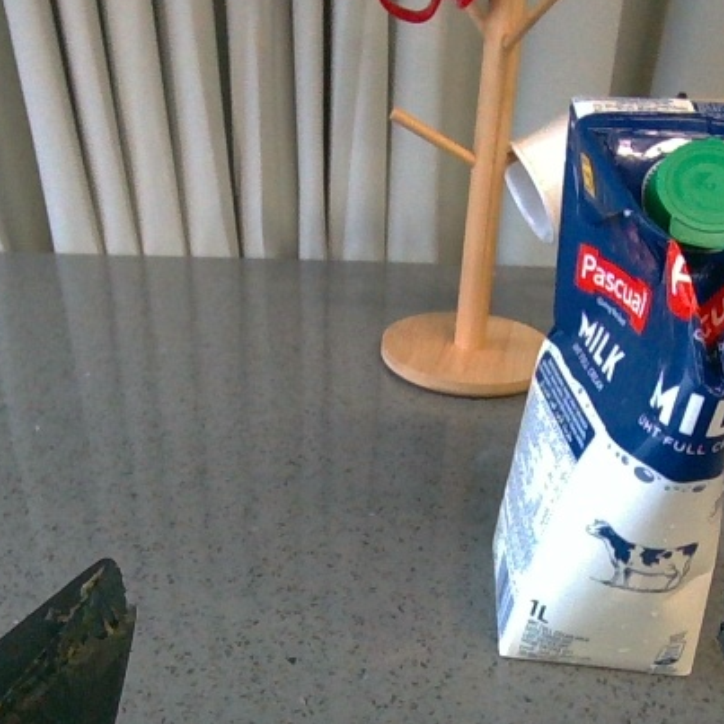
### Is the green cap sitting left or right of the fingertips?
right

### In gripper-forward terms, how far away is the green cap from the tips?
roughly 12.8 centimetres

